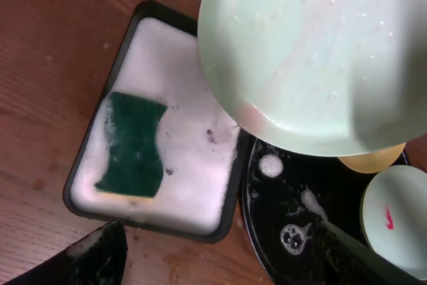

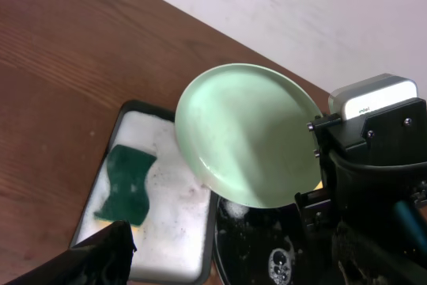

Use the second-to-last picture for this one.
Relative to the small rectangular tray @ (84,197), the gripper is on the right.
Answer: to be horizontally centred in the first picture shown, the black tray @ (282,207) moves left.
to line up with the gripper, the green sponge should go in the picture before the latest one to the right.
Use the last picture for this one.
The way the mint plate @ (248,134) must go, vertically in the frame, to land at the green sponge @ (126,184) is down.
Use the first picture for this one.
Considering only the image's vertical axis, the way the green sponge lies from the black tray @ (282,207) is up.
